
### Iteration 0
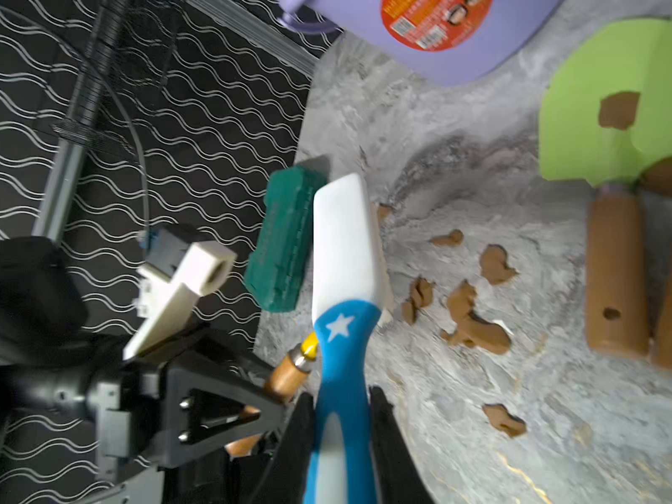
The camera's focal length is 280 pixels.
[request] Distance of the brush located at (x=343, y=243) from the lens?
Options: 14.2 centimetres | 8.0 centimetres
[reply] 14.2 centimetres
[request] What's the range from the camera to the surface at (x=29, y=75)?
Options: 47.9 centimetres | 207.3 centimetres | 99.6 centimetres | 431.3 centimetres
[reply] 47.9 centimetres
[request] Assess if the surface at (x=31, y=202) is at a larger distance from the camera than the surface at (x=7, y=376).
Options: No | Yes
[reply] Yes
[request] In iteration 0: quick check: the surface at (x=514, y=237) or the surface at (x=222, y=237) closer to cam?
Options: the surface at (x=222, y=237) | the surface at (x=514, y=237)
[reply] the surface at (x=514, y=237)
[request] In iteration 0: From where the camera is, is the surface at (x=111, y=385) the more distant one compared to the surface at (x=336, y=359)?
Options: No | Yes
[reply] Yes

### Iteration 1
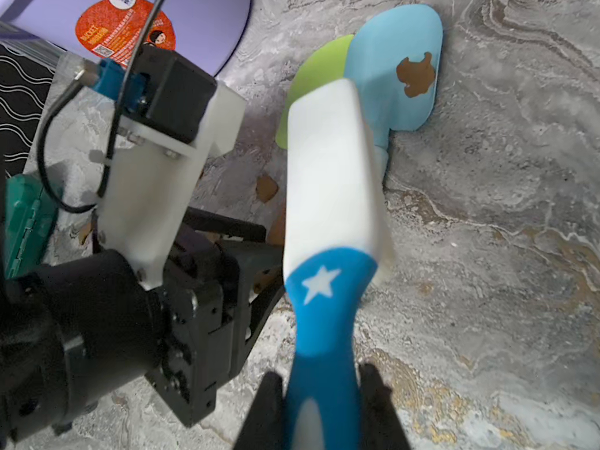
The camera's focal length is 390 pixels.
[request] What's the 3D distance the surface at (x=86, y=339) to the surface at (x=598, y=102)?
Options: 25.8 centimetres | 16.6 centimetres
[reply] 25.8 centimetres
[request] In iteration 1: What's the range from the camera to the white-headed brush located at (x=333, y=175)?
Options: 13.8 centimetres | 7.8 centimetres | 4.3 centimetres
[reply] 13.8 centimetres
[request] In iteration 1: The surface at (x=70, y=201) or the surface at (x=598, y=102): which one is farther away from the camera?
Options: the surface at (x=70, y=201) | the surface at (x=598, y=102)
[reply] the surface at (x=70, y=201)
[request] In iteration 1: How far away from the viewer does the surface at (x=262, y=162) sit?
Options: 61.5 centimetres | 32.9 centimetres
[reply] 32.9 centimetres
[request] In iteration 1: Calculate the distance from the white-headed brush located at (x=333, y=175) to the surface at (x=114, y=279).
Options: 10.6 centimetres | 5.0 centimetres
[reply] 10.6 centimetres
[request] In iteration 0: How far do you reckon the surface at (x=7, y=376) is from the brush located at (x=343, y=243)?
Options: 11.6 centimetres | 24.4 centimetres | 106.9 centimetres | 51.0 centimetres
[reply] 24.4 centimetres
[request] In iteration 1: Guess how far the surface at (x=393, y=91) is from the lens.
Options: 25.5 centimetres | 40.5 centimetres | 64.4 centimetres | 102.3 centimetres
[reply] 25.5 centimetres
